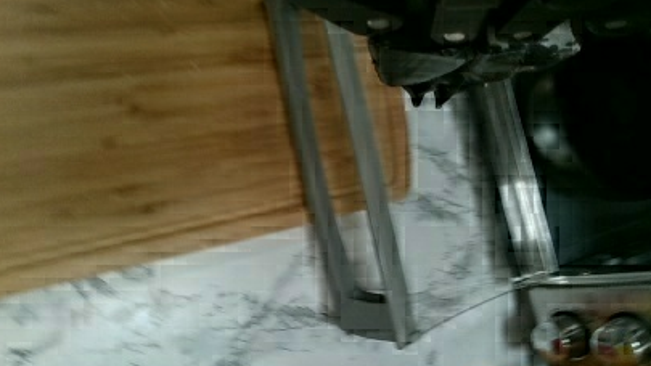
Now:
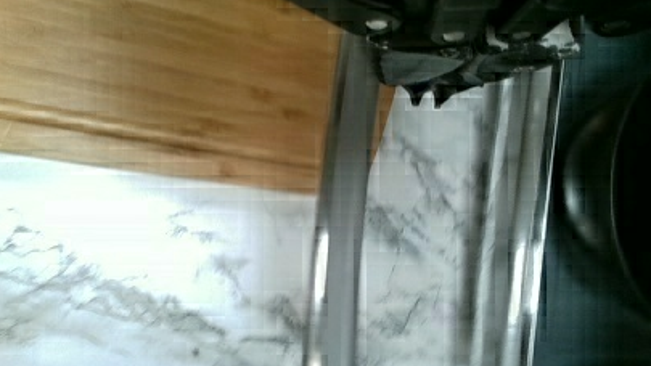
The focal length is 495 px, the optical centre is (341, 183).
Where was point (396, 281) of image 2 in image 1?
[450, 240]
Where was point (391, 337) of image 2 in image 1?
[461, 278]
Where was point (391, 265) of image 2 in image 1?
[442, 232]
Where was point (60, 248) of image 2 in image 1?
[248, 294]
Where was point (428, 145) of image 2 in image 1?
[437, 143]
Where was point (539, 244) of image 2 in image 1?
[532, 181]
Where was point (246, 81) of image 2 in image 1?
[319, 147]
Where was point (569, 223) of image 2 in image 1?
[546, 161]
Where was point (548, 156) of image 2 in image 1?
[517, 123]
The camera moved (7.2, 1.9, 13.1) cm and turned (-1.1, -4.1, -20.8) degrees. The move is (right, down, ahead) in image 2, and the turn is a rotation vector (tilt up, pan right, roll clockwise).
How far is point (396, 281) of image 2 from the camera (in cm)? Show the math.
Same point in image 1: (450, 240)
Lens distortion: small
Corrected for the turn = (450, 240) rotated by (1.1, 4.1, 20.8) degrees = (460, 273)
Shift in x = 460 - 396 = 64 px
Pixels from centre = 460 - 341 = 119 px
Depth = (focal length * move right - pixels from centre * move ahead) / shift = (495 * 7.2 - 119 * 13.1) / 64 = (3564 - 1558.9) / 64 = 2005.1 / 64 = 31.3 cm
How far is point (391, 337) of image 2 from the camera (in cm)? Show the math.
Same point in image 1: (461, 278)
Lens distortion: small
Corrected for the turn = (461, 278) rotated by (1.1, 4.1, 20.8) degrees = (457, 313)
Shift in x = 457 - 391 = 66 px
Pixels from centre = 457 - 341 = 116 px
Depth = (focal length * move right - pixels from centre * move ahead) / shift = (495 * 7.2 - 116 * 13.1) / 66 = (3564 - 1519.6) / 66 = 2044.4 / 66 = 31.0 cm
